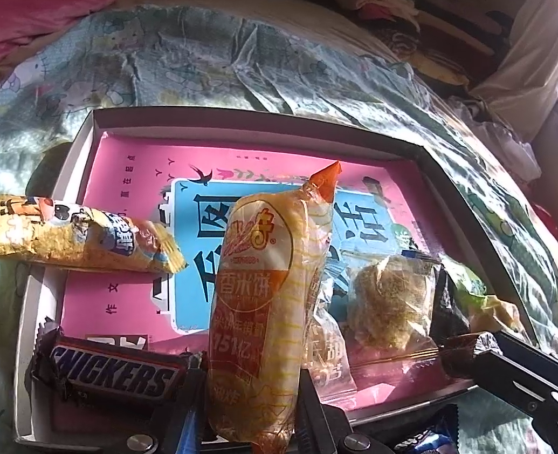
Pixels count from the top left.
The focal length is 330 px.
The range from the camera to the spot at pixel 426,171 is 30.5 centimetres.
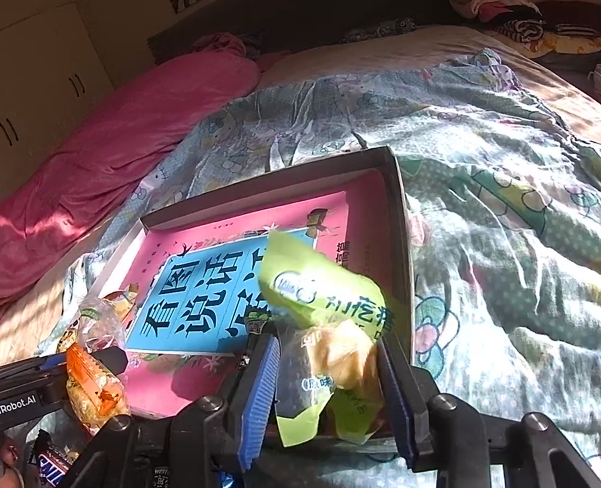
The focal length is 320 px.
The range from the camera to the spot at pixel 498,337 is 13.8 centimetres.
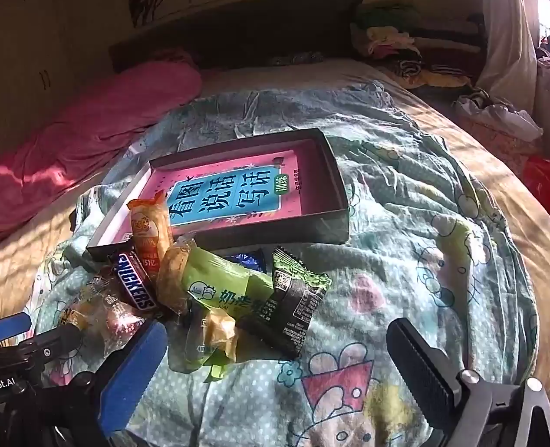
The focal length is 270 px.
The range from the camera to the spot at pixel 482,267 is 19.1 centimetres.
